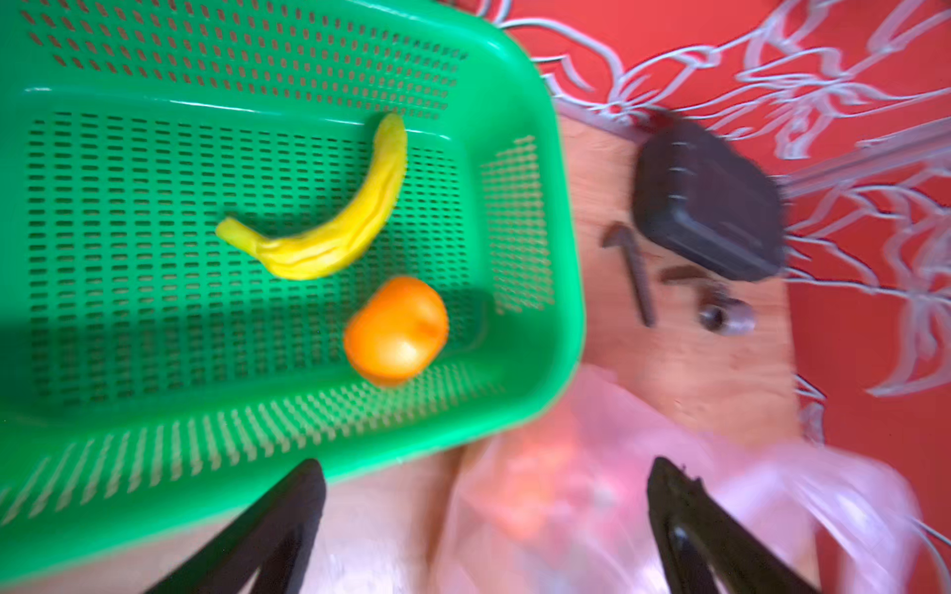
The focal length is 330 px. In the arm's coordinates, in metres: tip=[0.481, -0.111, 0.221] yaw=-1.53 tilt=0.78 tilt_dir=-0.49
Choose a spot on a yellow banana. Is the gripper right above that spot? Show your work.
Yellow banana: pixel (305, 256)
Where the gripper would land: (387, 411)
Gap right in the image ≈ -0.052 m
Gap up in the image ≈ 0.092 m
Image right, in the arm's axes = (cos(yaw), sin(yaw)) = (cos(-1.53), sin(-1.53)) = (0.041, -0.999)
Image up, in the arm's axes = (-sin(yaw), cos(yaw)) = (0.999, 0.041)
Move = gap right × image right + gap up × image up = -0.052 × (0.041, -0.999) + 0.092 × (0.999, 0.041) = (0.090, 0.056) m
New position = tip + move = (0.481, -0.111) + (0.090, 0.056) = (0.571, -0.055) m
Distance to move = √(0.090² + 0.056²) = 0.106 m
Lined up (within 0.02 m)? 0.106 ≥ 0.02, so no
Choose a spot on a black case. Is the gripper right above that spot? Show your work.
Black case: pixel (708, 207)
Where the gripper would land: (387, 411)
Gap right in the image ≈ 0.360 m
Gap up in the image ≈ 0.189 m
Image right, in the arm's axes = (cos(yaw), sin(yaw)) = (cos(-1.53), sin(-1.53)) = (0.041, -0.999)
Image up, in the arm's axes = (-sin(yaw), cos(yaw)) = (0.999, 0.041)
Move = gap right × image right + gap up × image up = 0.360 × (0.041, -0.999) + 0.189 × (0.999, 0.041) = (0.204, -0.352) m
New position = tip + move = (0.481, -0.111) + (0.204, -0.352) = (0.685, -0.463) m
Distance to move = √(0.204² + (-0.352)²) = 0.407 m
Lined up (within 0.02 m)? 0.407 ≥ 0.02, so no
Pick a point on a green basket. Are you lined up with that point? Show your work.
Green basket: pixel (180, 114)
Where the gripper would land: (387, 411)
Gap right in the image ≈ -0.137 m
Gap up in the image ≈ 0.184 m
Image right, in the arm's axes = (cos(yaw), sin(yaw)) = (cos(-1.53), sin(-1.53)) = (0.041, -0.999)
Image up, in the arm's axes = (-sin(yaw), cos(yaw)) = (0.999, 0.041)
Move = gap right × image right + gap up × image up = -0.137 × (0.041, -0.999) + 0.184 × (0.999, 0.041) = (0.178, 0.144) m
New position = tip + move = (0.481, -0.111) + (0.178, 0.144) = (0.659, 0.033) m
Distance to move = √(0.178² + 0.144²) = 0.229 m
Lined up (within 0.02 m)? 0.229 ≥ 0.02, so no
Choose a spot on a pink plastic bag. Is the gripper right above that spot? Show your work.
Pink plastic bag: pixel (546, 518)
Where the gripper would land: (387, 411)
Gap right in the image ≈ 0.102 m
Gap up in the image ≈ -0.068 m
Image right, in the arm's axes = (cos(yaw), sin(yaw)) = (cos(-1.53), sin(-1.53)) = (0.041, -0.999)
Image up, in the arm's axes = (-sin(yaw), cos(yaw)) = (0.999, 0.041)
Move = gap right × image right + gap up × image up = 0.102 × (0.041, -0.999) + (-0.068) × (0.999, 0.041) = (-0.064, -0.105) m
New position = tip + move = (0.481, -0.111) + (-0.064, -0.105) = (0.417, -0.216) m
Distance to move = √((-0.064)² + (-0.105)²) = 0.123 m
Lined up (within 0.02 m)? 0.123 ≥ 0.02, so no
